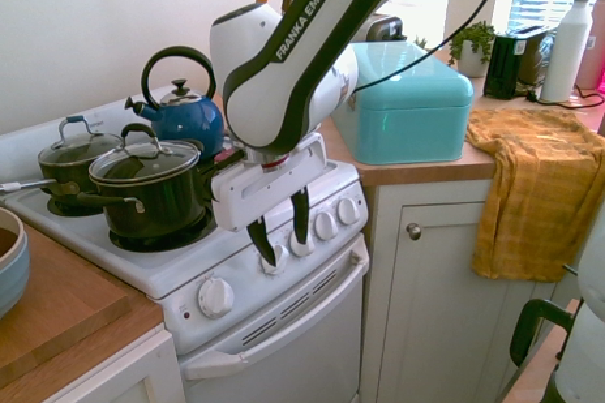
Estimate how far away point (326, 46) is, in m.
0.454
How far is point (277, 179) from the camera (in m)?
0.719
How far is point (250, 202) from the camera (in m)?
0.700
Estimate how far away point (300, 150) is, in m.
0.734
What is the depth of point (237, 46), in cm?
59.1
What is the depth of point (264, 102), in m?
0.507
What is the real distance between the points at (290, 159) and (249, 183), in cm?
7.8
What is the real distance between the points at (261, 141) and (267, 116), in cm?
2.9
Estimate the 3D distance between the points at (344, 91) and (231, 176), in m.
0.175
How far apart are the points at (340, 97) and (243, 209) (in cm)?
19.4
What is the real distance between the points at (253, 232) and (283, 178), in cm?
8.8
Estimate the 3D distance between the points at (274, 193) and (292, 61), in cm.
26.2
